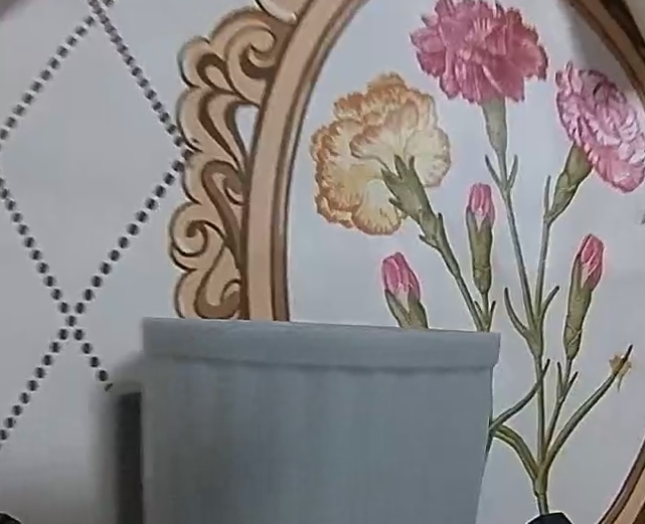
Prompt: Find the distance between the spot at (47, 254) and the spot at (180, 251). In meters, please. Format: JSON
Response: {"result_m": 0.04}

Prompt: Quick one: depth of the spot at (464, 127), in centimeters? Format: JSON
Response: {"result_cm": 20}

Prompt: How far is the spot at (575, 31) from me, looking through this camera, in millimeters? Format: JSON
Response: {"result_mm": 212}

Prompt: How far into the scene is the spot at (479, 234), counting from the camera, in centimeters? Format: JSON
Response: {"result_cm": 20}

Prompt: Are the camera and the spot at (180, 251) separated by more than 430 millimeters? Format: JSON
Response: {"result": false}

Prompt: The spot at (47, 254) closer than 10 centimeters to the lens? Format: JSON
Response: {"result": false}

